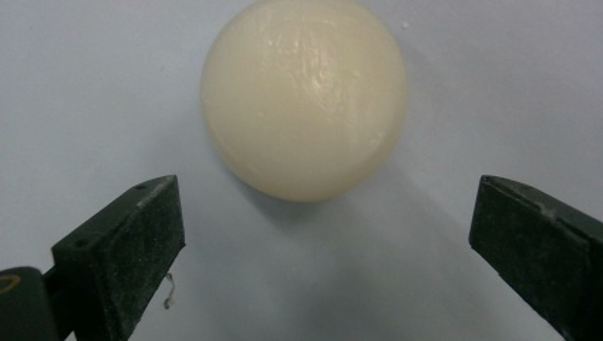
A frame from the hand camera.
Of pixel (334, 70) and pixel (115, 23), the camera is closer to pixel (334, 70).
The vector from pixel (43, 58) to pixel (460, 186) has a length of 0.18 metres.
Pixel (460, 186) lies at roughly 0.12 metres from the camera.
